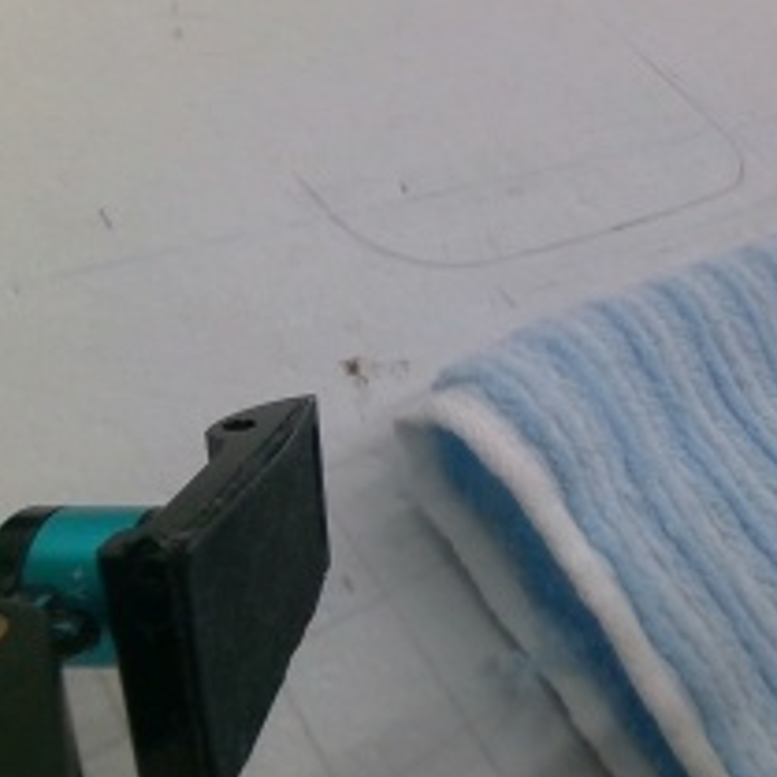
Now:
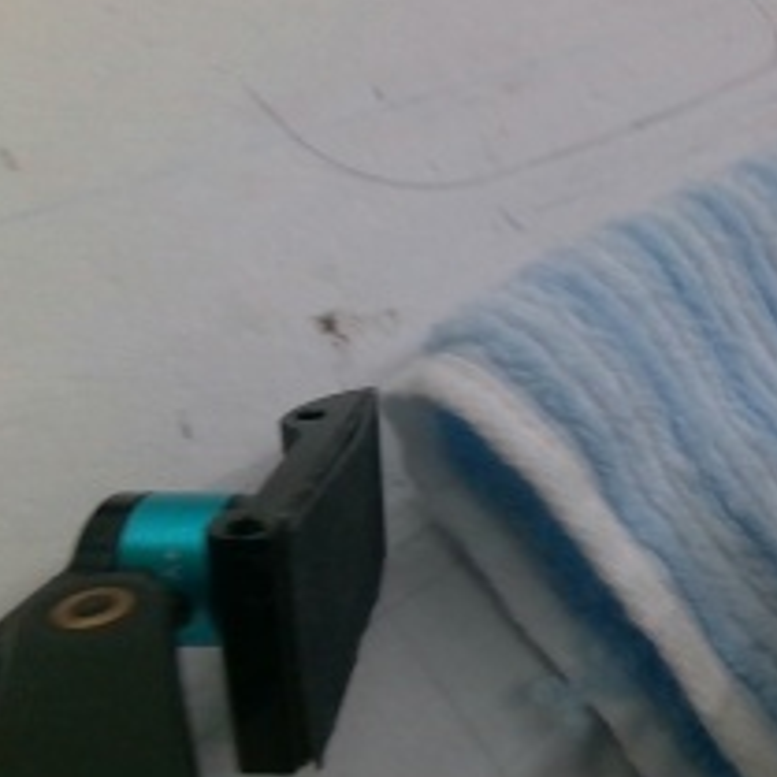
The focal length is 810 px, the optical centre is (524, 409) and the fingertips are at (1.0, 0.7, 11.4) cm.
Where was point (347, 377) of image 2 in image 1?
[365, 409]
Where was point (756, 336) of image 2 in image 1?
[700, 401]
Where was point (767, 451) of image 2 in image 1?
[702, 491]
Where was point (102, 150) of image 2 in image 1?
[180, 217]
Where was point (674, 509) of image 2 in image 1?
[621, 523]
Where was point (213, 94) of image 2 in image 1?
[270, 179]
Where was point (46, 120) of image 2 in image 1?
[137, 190]
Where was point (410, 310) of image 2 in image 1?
[419, 362]
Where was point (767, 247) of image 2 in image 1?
[714, 332]
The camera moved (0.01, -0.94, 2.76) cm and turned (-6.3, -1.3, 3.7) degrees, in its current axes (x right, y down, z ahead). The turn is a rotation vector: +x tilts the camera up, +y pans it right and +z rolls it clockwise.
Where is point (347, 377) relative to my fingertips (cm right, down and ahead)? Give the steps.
Same point in image 1: (365, 409)
Lens distortion: small
With the camera's turn undone = (365, 409) rotated by (6.3, 1.3, -3.7) degrees = (381, 330)
Parallax in y = 330 - 377 = -47 px
Pixels from centre = 330 - 409 = -79 px
Depth = (focal length · move down - pixels from centre · move ahead) / parallax = (810 · (-0.94) - (-79) · 2.76) / (-47) = (-761.4 - (-218.04)) / (-47) = -543.36 / (-47) = 11.6 cm
Right of the camera = (x - centre x) · depth / focal length = (347 - 524) · 11.6 / 810 = -2.5 cm
Down from the camera = (y - centre y) · depth / focal length = (377 - 409) · 11.6 / 810 = -0.5 cm
From the fingertips = (right, down, depth) - fingertips = (-2.5, -0.5, 11.6) - (1.0, 0.7, 11.4) = (-3.5, -1.2, 0.2) cm
Would the fingertips close on that exact spot? maybe
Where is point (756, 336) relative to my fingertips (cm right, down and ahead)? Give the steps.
Same point in image 1: (700, 401)
Lens distortion: small
With the camera's turn undone = (700, 401) rotated by (6.3, 1.3, -3.7) degrees = (717, 299)
Parallax in x = 717 - 756 = -39 px
Pixels from centre = 717 - 524 = 193 px
Depth = (focal length · move right - pixels from centre · move ahead) / parallax = (810 · 0.01 - 193 · 2.76) / (-39) = (8.1 - 532.68) / (-39) = -524.58 / (-39) = 13.5 cm
Right of the camera = (x - centre x) · depth / focal length = (756 - 524) · 13.5 / 810 = 3.9 cm
Down from the camera = (y - centre y) · depth / focal length = (336 - 409) · 13.5 / 810 = -1.2 cm
From the fingertips = (right, down, depth) - fingertips = (3.9, -1.2, 13.5) - (1.0, 0.7, 11.4) = (2.9, -1.9, 2.1) cm
Would the fingertips close on that exact spot? no
